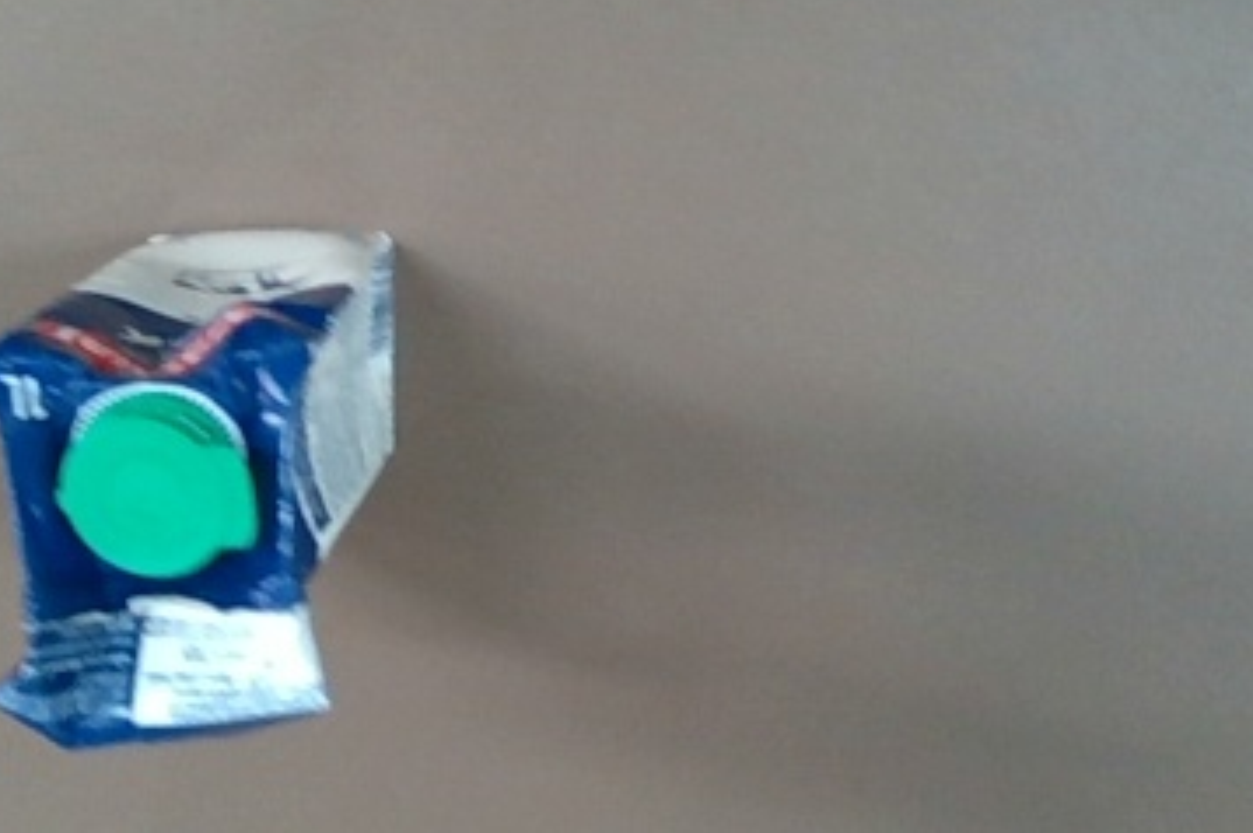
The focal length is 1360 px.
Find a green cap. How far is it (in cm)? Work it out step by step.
Position in the image: (152, 484)
Endpoints: (61, 503), (246, 462)
Size in the image = sqrt((246 - 61)^2 + (503 - 462)^2) = 189 px
Actual size: about 3.4 cm
Depth = focal length * actual size / size in the image = 1360 * 3.4 / 189 = 24.5 cm
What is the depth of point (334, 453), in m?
0.308
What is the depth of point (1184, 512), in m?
0.439
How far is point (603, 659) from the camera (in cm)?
45.5
